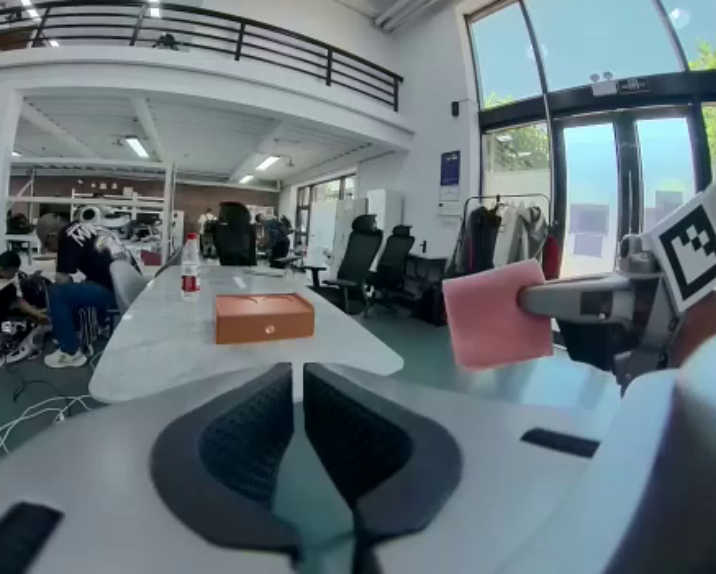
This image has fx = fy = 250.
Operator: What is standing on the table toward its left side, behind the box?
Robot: It is a plastic bottle with a red label.
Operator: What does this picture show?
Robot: It shows a bright, high-ceilinged workspace with a long table, office chairs, people on the left, and a robot arm holding a pink cloth on the right.
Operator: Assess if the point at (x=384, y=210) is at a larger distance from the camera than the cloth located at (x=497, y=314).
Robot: Yes
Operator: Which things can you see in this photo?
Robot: Table, box, bottle, office chairs, people, pink cloth, clothes rack, glass doors, railing
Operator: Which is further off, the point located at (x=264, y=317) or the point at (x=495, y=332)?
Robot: The point located at (x=264, y=317)
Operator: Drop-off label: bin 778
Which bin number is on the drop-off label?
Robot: The drop-off label says bin 778.
